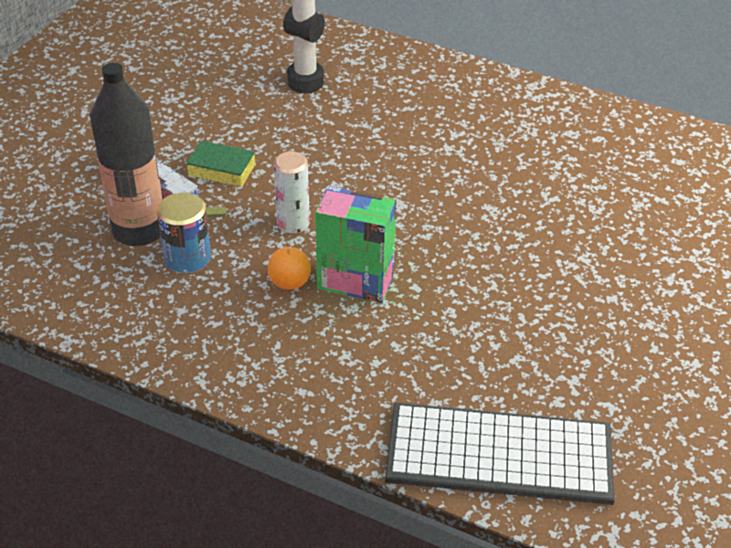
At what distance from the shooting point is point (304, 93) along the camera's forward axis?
2.173 m

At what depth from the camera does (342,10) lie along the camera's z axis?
397.0 cm

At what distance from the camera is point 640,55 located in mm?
3798

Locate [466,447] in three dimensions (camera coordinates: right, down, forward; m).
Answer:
(0.137, 0.234, 1.577)

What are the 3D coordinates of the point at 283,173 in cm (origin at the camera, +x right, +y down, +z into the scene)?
(-12.7, -15.5, 180.9)

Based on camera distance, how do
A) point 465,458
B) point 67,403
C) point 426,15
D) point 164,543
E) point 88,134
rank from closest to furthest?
point 67,403, point 164,543, point 465,458, point 88,134, point 426,15

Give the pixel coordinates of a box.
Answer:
(355,243)

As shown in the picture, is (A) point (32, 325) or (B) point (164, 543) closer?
(B) point (164, 543)

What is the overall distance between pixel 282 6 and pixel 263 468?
1.368 metres

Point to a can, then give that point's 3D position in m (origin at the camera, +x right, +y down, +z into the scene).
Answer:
(184, 232), at (-0.275, -0.063, 1.765)

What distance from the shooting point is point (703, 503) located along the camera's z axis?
153.3 centimetres

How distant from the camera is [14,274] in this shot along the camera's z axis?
1.824 meters

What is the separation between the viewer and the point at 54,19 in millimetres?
2345

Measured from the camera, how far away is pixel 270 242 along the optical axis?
1.884m

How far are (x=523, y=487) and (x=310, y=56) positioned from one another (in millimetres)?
958

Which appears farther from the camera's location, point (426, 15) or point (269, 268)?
point (426, 15)

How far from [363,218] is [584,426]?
42.9cm

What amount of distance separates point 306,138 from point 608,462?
83.5 centimetres

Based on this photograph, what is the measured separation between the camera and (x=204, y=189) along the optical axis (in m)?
1.976
